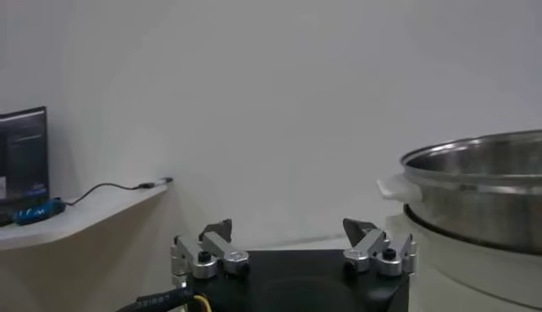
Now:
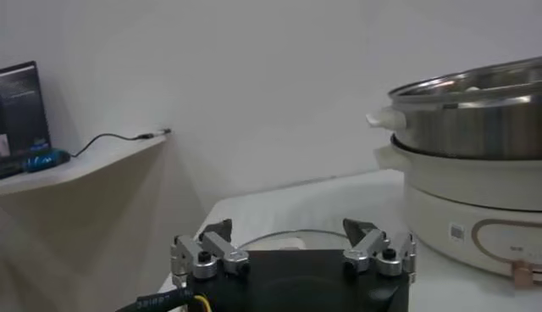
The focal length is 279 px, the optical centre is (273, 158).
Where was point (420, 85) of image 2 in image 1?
[434, 149]
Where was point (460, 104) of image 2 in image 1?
[480, 187]
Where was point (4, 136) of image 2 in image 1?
[3, 178]
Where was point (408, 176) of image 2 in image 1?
[423, 253]
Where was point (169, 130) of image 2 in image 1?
[171, 179]
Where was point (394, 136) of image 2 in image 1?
[407, 206]
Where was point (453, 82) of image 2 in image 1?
[468, 148]
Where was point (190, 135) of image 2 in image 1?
[192, 185]
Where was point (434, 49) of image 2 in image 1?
[440, 109]
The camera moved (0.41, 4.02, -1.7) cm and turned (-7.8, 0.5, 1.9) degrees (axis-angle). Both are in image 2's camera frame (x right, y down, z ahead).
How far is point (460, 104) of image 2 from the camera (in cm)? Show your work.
Same point in image 1: (480, 187)
Lens distortion: small
Corrected for the turn = (480, 187) rotated by (7.8, -0.5, -1.9) degrees = (476, 142)
Parallax in y = 142 - 104 = 38 px
Pixels from centre = 142 - 158 = -16 px
Depth = (focal length * move down - pixels from centre * move ahead) / parallax = (279 * 4.02 - (-16) * (-1.7)) / 38 = (1121.58 - 27.2) / 38 = 1094.38 / 38 = 28.8 cm
